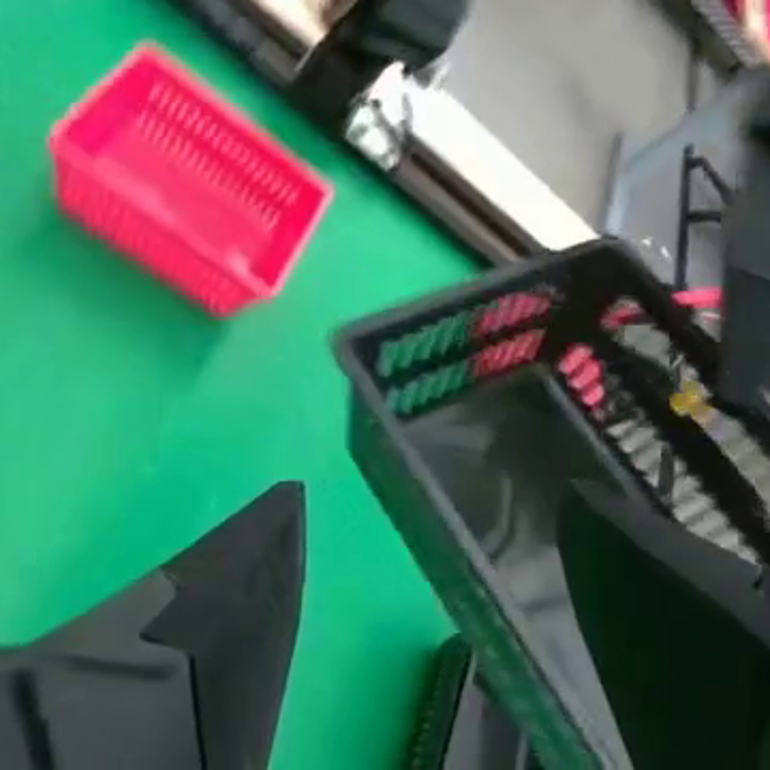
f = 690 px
Carrying the red basket at (182, 185) to the black basket at (478, 435) means a horizontal move to the right in the frame.
Pushing the red basket at (182, 185) to the black basket at (478, 435) moves it, in depth from the camera, closer
Considering only the image's vertical axis, the way the red basket at (182, 185) lies from the black basket at (478, 435) is up.
